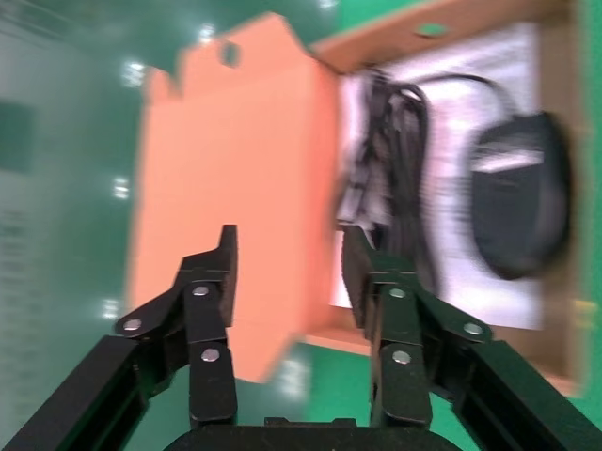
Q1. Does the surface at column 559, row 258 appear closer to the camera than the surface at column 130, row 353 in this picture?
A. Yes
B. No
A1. B

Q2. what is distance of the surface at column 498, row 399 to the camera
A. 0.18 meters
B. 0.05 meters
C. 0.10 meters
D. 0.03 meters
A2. C

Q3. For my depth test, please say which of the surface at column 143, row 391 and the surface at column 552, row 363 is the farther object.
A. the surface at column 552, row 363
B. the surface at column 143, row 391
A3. A

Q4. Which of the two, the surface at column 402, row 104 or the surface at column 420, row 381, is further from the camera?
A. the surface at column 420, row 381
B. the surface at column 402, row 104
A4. B

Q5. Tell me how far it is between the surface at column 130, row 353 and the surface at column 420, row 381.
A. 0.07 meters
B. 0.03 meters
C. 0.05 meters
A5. A

